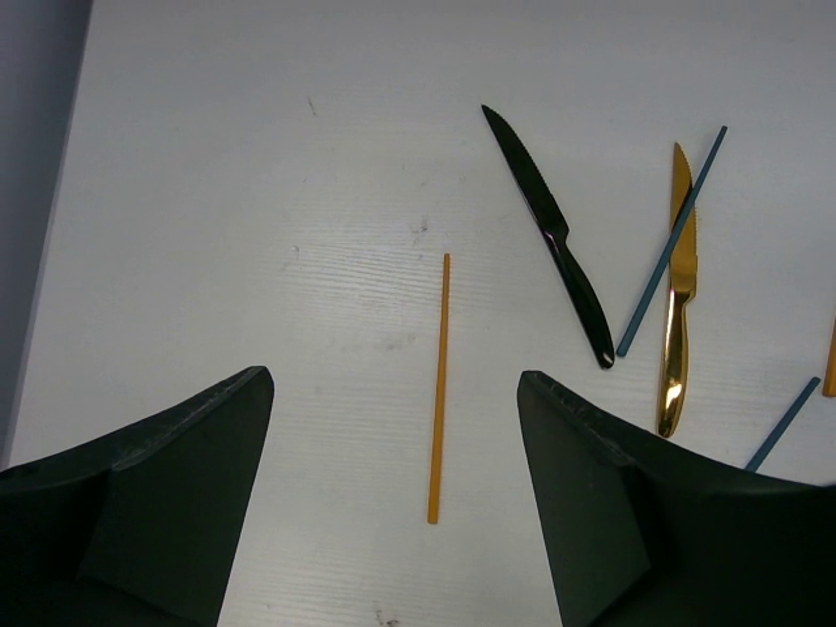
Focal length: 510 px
Input: Does a tool sliding straight from the gold knife @ 677,294 to the black knife @ 549,235 move toward the image's right edge?
Output: no
Input: Which way, left or right, would the gold knife @ 677,294 travel in the picture if someone kicked it straight at the black knife @ 549,235?
Output: left
